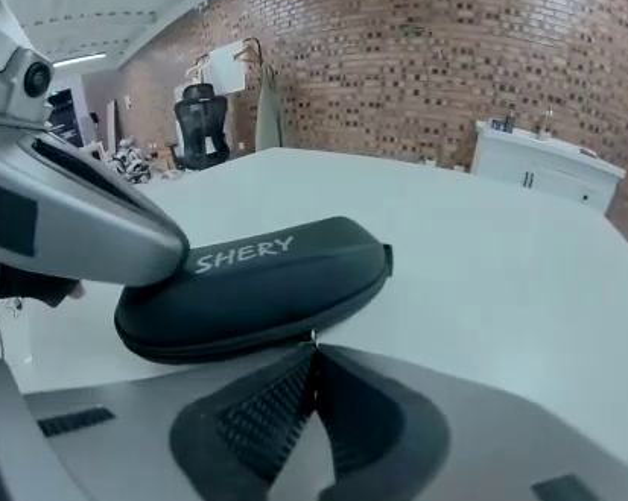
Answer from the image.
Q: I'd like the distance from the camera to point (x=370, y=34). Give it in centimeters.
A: Looks like 137.8 cm.
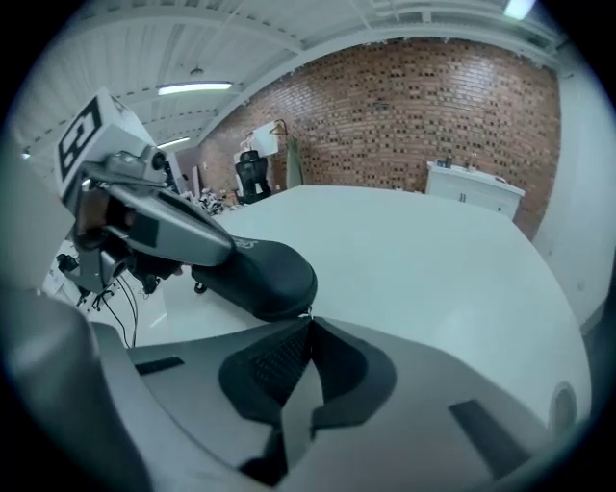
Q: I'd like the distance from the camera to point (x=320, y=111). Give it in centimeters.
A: Looks like 162.7 cm.
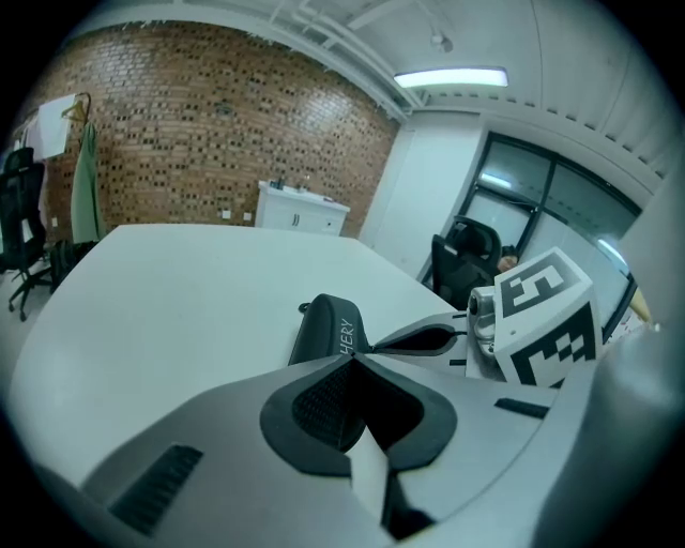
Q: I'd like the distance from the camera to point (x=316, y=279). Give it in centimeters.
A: Looks like 30.6 cm.
